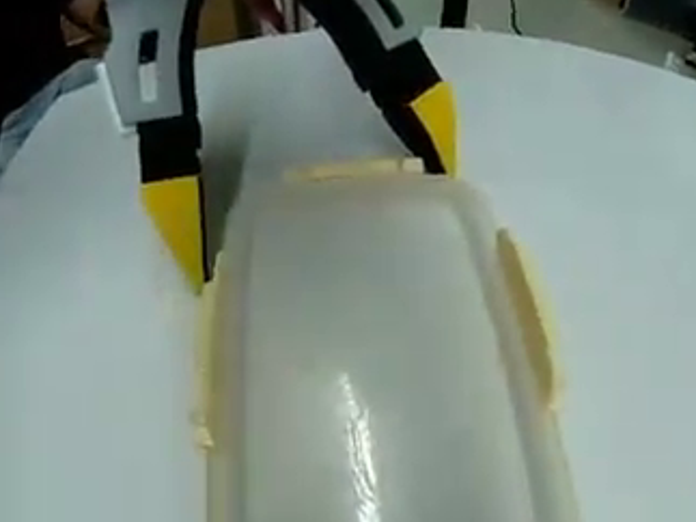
Along the camera's viewing axis, how much farther is the surface at (485, 152) than the surface at (160, 259)? Roughly is fine.
Approximately 43 millimeters.
Of the surface at (442, 132) and the surface at (160, 67), which sits deeper in the scene?
The surface at (442, 132).
Along the viewing direction, how far away is the surface at (440, 387)? Roughly is fine.
Approximately 129 millimeters.
Give an estimate of the distance between the surface at (440, 387) and the surface at (485, 152). Roughly is fine.
Approximately 148 millimeters.
Estimate depth: the surface at (604, 63). Roughly is fine.
Approximately 349 millimeters.
what depth is the surface at (660, 365) at
Roughly is fine.
Approximately 146 millimeters.
Measure how far the surface at (160, 259) and the surface at (160, 67) are from each other. Roughly is fine.
Approximately 85 millimeters.
